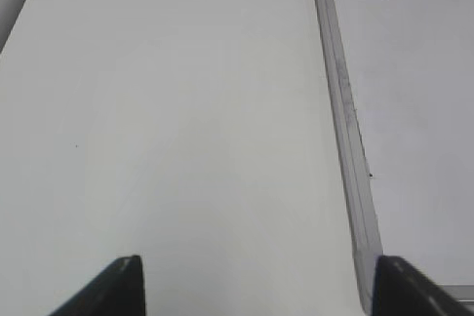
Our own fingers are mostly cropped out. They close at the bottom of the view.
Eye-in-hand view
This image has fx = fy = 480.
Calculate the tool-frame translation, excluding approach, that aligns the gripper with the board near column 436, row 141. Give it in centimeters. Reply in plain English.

It's 17.3 cm right and 6.2 cm down.

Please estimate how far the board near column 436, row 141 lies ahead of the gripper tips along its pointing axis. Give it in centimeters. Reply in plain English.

31.8 cm ahead.

